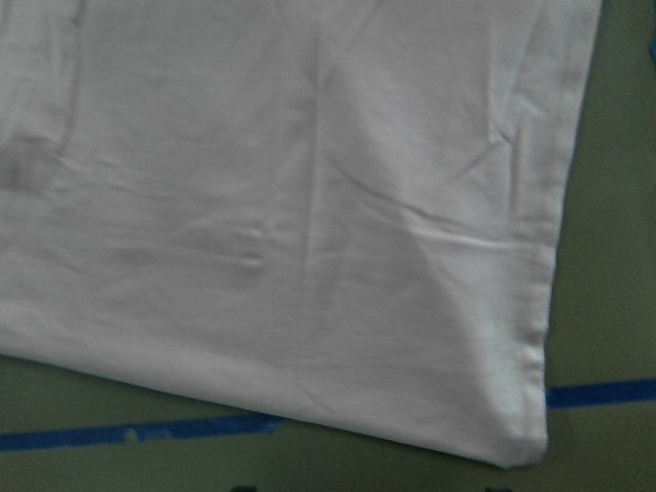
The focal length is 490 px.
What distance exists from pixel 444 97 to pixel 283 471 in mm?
203

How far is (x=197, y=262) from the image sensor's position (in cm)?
25.7

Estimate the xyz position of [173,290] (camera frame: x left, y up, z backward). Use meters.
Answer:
(0.083, -0.024, -0.262)

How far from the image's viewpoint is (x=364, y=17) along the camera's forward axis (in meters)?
0.23

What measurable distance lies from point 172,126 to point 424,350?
0.565 feet

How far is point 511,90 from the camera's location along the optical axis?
219 millimetres

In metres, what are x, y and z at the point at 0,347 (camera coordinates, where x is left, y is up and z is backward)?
(0.184, -0.057, -0.273)

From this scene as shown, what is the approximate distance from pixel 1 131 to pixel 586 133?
0.30m

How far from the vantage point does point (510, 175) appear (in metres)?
0.22

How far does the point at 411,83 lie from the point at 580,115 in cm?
7.7

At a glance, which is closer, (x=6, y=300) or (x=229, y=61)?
(x=229, y=61)

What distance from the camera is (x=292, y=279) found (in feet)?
0.81

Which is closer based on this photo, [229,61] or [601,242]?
[601,242]

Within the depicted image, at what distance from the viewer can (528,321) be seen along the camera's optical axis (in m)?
0.23

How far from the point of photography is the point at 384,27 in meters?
0.23

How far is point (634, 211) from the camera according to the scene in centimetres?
21.3

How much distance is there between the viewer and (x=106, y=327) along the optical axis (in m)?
0.27

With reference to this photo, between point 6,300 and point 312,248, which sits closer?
point 312,248

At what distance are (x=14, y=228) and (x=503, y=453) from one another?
11.32 inches

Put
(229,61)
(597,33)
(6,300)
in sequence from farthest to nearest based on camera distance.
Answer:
(6,300), (229,61), (597,33)

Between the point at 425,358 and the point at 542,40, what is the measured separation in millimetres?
154

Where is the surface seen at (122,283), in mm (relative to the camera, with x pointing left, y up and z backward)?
(113, -21, -268)

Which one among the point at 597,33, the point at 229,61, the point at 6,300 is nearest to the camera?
the point at 597,33
